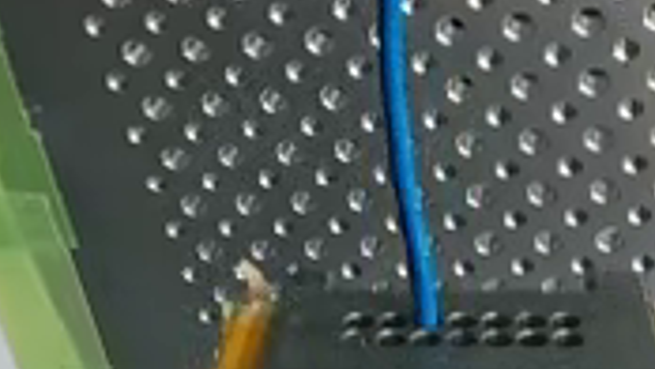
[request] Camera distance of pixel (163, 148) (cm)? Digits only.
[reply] 38.2
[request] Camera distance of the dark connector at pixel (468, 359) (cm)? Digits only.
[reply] 11.5
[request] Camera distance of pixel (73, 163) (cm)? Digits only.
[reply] 39.5
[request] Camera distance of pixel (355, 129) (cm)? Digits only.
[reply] 35.8
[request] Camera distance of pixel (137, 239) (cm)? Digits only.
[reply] 41.0
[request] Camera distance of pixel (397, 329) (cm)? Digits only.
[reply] 12.3
